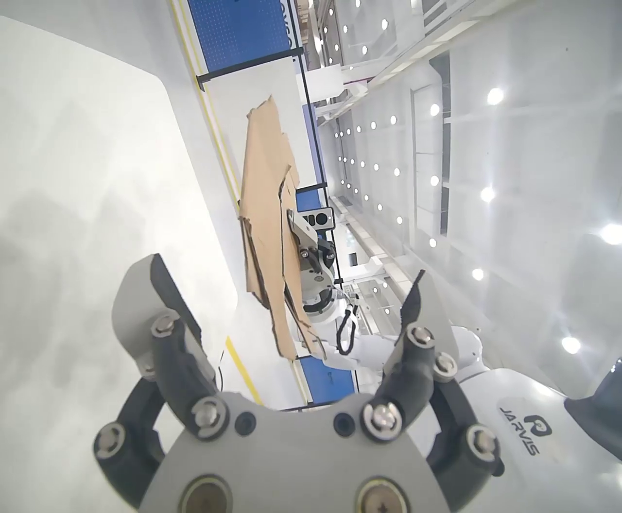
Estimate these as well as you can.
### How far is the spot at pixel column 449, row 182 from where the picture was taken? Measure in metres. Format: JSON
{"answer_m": 4.58}

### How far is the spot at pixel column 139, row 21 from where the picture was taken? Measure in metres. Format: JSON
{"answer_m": 1.47}

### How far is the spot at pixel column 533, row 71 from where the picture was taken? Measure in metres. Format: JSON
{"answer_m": 2.69}

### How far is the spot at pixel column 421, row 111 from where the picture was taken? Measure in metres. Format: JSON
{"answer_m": 4.78}

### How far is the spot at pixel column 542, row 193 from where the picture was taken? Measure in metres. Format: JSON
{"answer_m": 3.07}

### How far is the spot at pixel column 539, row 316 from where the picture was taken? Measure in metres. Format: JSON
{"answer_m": 3.46}

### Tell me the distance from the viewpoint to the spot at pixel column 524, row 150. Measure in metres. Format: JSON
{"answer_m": 3.15}

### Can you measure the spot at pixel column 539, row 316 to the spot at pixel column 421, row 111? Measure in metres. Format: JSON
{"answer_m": 4.46}

